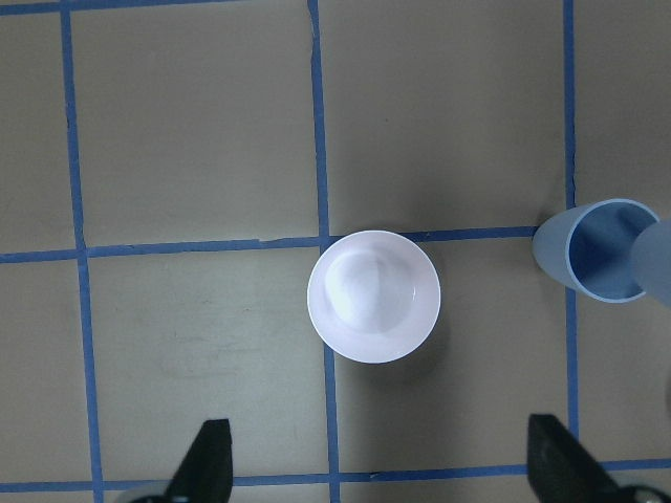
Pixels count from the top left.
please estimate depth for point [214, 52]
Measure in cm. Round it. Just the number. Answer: 47
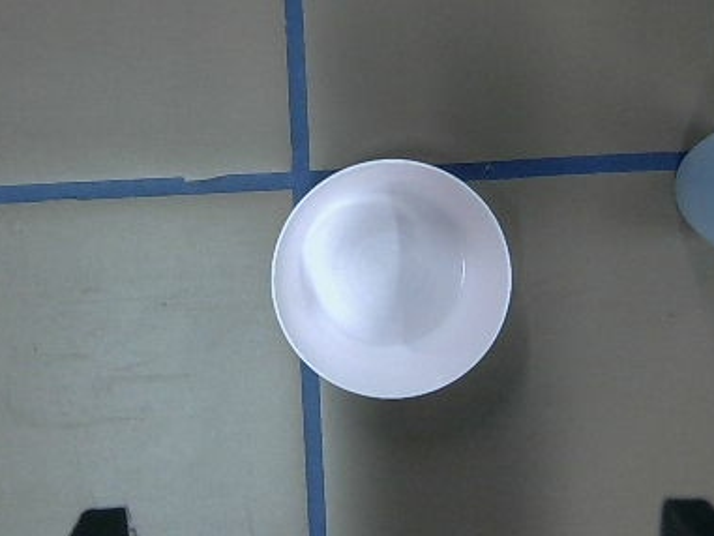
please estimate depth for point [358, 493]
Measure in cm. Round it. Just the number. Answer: 49
